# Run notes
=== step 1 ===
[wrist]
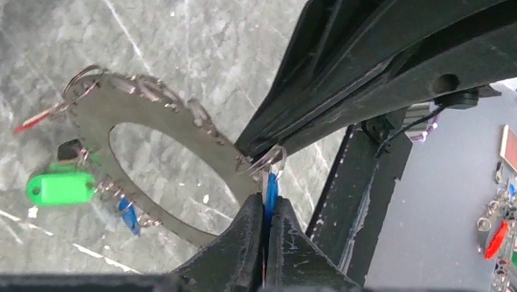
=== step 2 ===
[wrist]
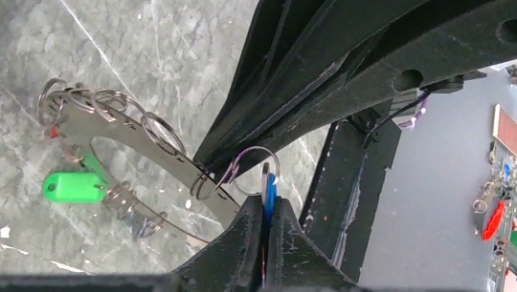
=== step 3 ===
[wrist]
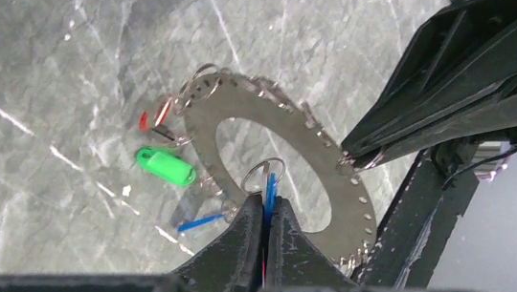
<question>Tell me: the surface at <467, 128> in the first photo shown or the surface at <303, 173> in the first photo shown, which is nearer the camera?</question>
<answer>The surface at <303, 173> in the first photo shown</answer>
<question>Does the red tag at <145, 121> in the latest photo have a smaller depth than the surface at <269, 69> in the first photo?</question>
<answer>Yes</answer>
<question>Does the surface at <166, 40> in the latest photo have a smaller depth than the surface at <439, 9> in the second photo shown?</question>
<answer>No</answer>
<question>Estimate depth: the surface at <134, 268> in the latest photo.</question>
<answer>Approximately 33.5 cm</answer>
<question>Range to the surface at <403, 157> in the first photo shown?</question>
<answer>Approximately 59.1 cm</answer>
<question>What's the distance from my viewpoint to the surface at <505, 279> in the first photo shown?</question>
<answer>Approximately 78.2 cm</answer>
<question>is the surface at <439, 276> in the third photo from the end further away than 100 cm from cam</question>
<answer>No</answer>
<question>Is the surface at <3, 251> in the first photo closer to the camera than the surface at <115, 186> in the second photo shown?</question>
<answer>Yes</answer>
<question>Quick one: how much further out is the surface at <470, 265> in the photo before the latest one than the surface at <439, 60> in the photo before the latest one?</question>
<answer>Approximately 59.3 cm</answer>
